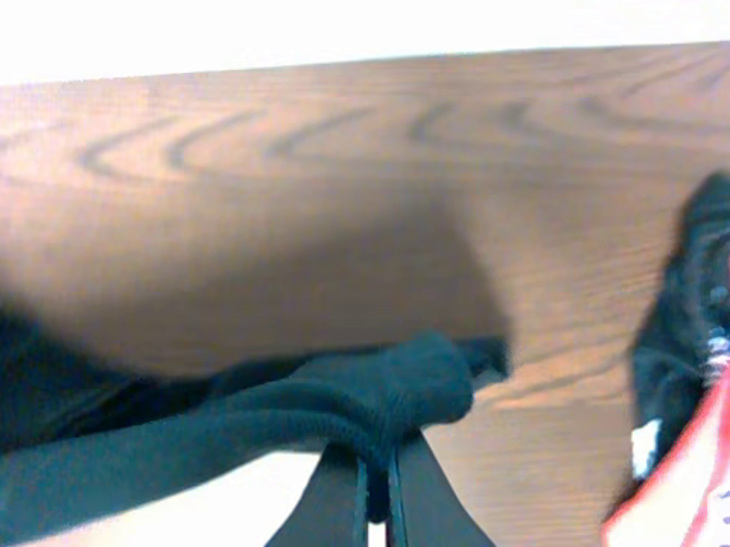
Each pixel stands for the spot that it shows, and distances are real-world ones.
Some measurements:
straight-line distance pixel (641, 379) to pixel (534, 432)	9.7 centimeters
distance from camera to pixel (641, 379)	39.8 centimeters
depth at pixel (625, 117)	46.3 centimeters
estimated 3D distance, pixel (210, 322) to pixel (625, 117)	43.4 centimeters
